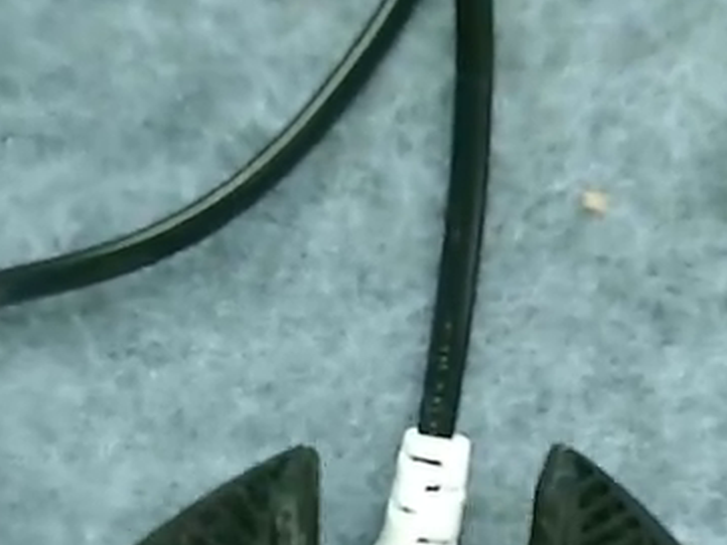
Need depth of the spot at x=315, y=210 from the camera.
Answer: 12.0 centimeters.
the depth at the spot at x=337, y=5?
Answer: 11.6 centimeters.
What's the 3D distance the spot at x=566, y=529 to the spot at x=448, y=318?
Answer: 3.1 centimeters.
